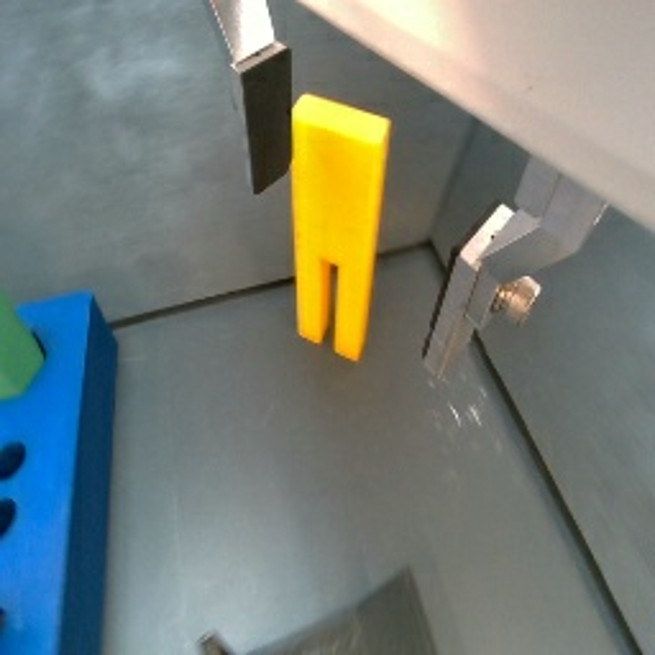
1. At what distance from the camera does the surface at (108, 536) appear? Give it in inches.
10.2 in
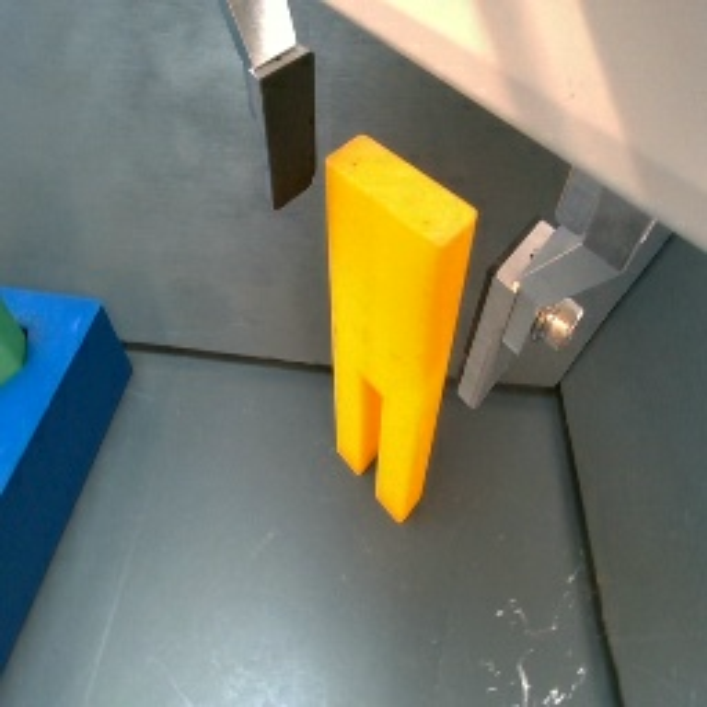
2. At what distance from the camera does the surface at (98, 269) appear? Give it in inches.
11.7 in
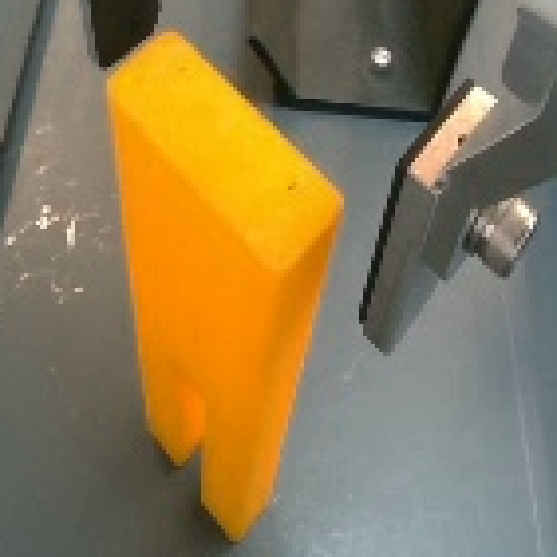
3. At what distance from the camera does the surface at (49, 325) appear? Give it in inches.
10.6 in
